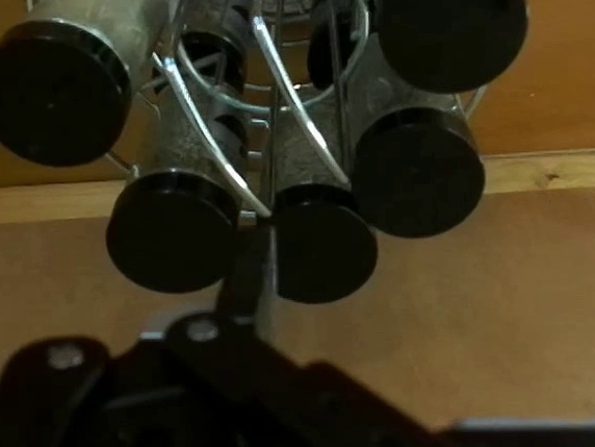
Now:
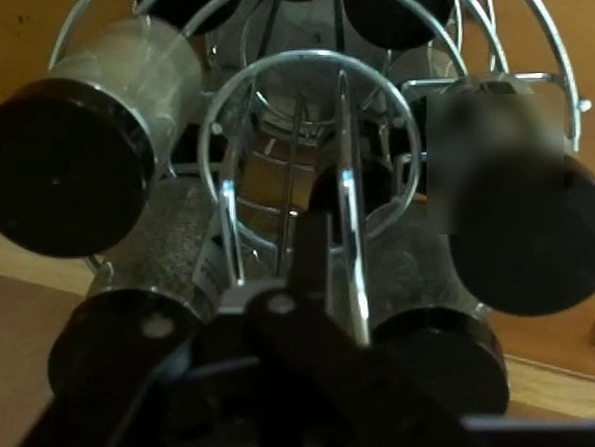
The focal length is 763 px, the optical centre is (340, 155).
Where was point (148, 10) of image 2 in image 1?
out of view
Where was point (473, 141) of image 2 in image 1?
out of view
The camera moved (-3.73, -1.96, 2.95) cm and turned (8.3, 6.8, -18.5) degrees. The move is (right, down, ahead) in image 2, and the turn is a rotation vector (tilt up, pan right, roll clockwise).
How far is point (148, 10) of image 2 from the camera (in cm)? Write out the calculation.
Match in image 1: out of view, so can't triangulate
Depth ~ 26.0 cm
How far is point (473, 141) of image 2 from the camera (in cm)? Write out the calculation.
Match in image 1: out of view, so can't triangulate
Depth ~ 20.9 cm
